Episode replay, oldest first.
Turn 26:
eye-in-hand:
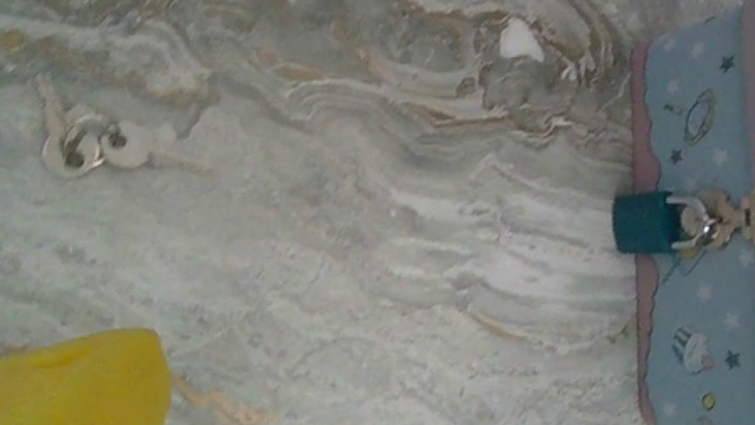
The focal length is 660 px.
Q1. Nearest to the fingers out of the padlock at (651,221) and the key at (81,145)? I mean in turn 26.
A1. the key

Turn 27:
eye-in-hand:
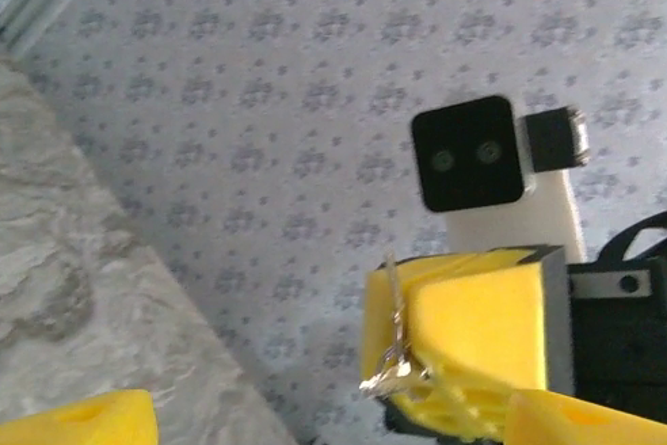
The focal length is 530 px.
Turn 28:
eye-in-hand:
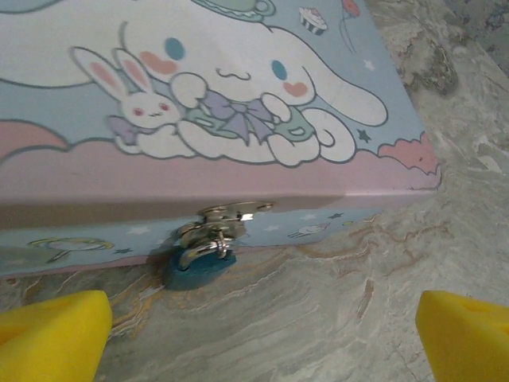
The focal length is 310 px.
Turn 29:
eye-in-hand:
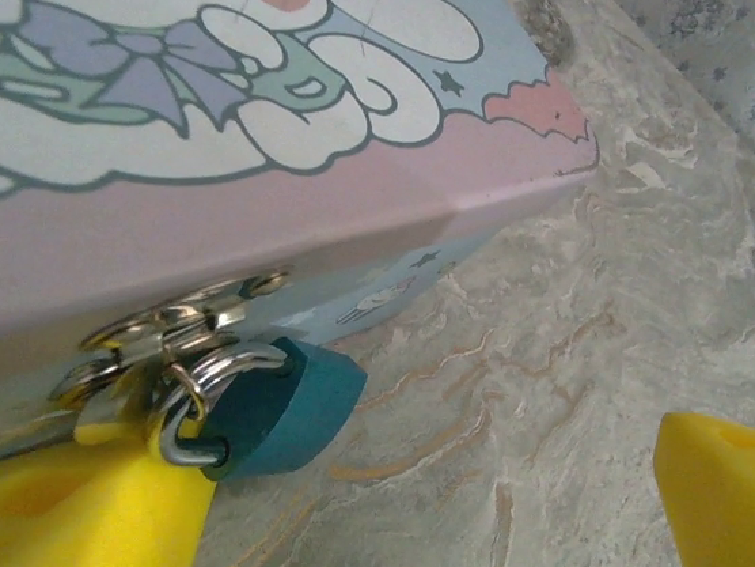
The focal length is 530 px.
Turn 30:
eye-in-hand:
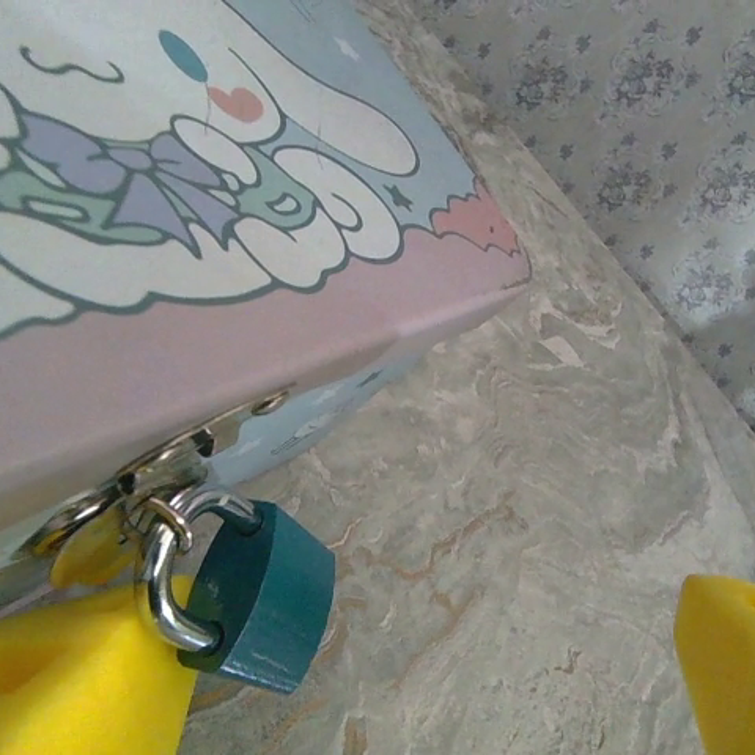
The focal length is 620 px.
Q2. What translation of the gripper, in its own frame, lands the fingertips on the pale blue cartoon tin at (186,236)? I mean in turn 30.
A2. left: 23 mm, up: 59 mm, back: 13 mm

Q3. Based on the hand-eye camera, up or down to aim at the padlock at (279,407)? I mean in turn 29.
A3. up

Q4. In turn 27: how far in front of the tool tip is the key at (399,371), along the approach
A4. 29 mm

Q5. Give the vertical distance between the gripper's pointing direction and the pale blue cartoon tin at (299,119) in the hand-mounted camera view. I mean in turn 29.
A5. up: 58 mm

